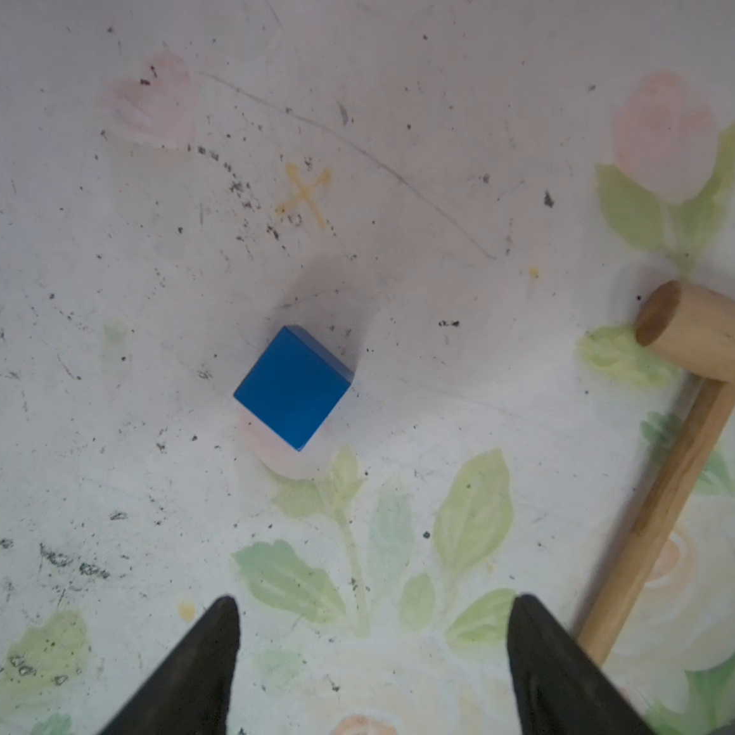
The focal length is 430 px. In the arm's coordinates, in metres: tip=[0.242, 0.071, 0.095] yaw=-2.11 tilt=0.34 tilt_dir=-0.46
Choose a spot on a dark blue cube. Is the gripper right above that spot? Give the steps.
Dark blue cube: pixel (292, 388)
Where the gripper would land: (376, 476)
Error right in the image: about -0.029 m
Error up in the image: about 0.040 m
Image right, in the arm's axes = (cos(yaw), sin(yaw)) = (cos(-2.11), sin(-2.11)) = (-0.513, -0.858)
Image up, in the arm's axes = (-sin(yaw), cos(yaw)) = (0.858, -0.513)
Move = error right * image right + error up * image up = -0.029 * (-0.513, -0.858) + 0.040 * (0.858, -0.513) = (0.049, 0.004) m
New position = tip + move = (0.242, 0.071) + (0.049, 0.004) = (0.291, 0.075) m
Length of the move = sqrt(0.049^2 + 0.004^2) = 0.049 m
Lined up (within 0.02 m)? 0.049 >= 0.02, so no
